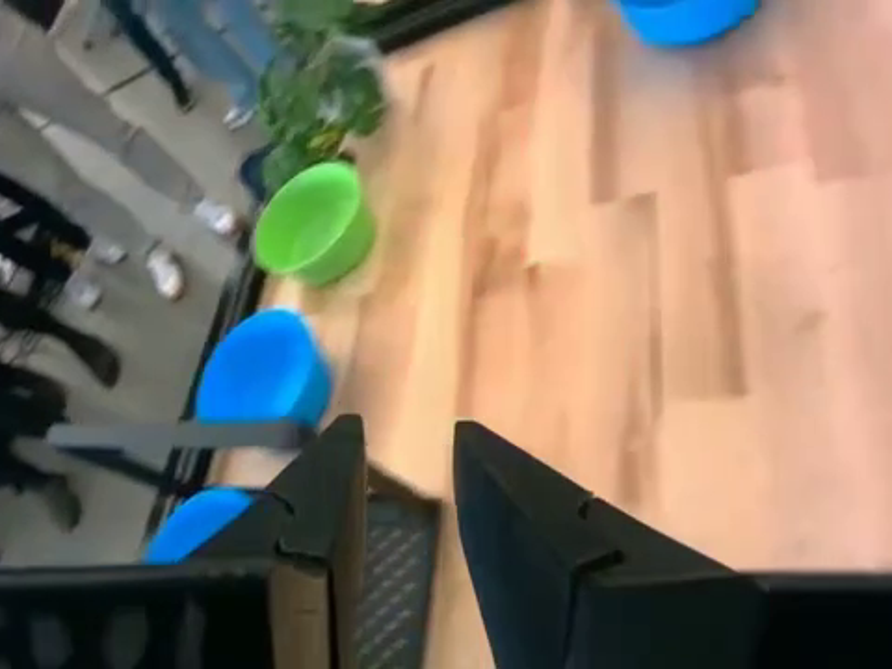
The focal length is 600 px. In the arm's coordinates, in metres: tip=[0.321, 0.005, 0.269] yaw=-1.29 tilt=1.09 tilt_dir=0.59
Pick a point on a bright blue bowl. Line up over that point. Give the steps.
Bright blue bowl: at (214, 508)
Spot straight below the gripper: (649, 667)
Gap right in the image ≈ -0.270 m
Gap up in the image ≈ 0.124 m
Image right, in the arm's axes = (cos(yaw), sin(yaw)) = (cos(-1.29), sin(-1.29)) = (0.277, -0.961)
Image up, in the arm's axes = (-sin(yaw), cos(yaw)) = (0.961, 0.277)
Move = gap right × image right + gap up × image up = -0.270 × (0.277, -0.961) + 0.124 × (0.961, 0.277) = (0.044, 0.294) m
Goal = tip + move = (0.321, 0.005) + (0.044, 0.294) = (0.365, 0.299) m
Length of the move = √(0.044² + 0.294²) = 0.297 m
Lined up before moving (within 0.02 m)? 0.297 ≥ 0.02, so no
